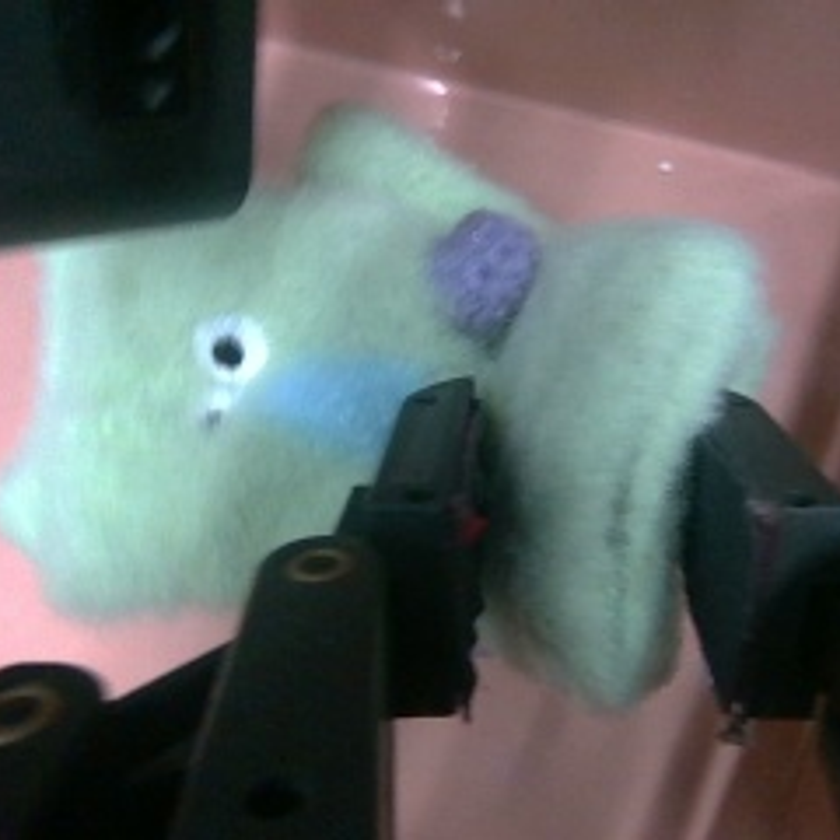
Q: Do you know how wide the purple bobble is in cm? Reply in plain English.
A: My estimate is 1.4 cm.
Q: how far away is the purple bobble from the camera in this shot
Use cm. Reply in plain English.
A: 10.2 cm from the camera.
